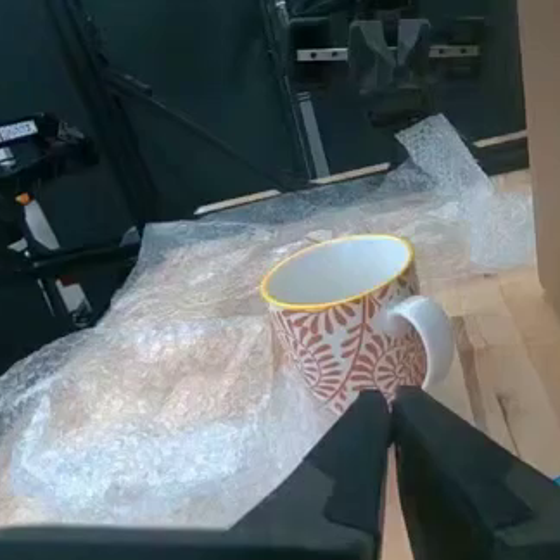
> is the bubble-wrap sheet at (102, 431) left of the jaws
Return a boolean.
true
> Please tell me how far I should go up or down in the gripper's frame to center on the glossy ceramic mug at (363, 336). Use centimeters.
Go 5 cm down.
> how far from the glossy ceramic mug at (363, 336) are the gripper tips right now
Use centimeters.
Looks like 16 cm.
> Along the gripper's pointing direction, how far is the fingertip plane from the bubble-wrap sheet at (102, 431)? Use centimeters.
Still 22 cm.
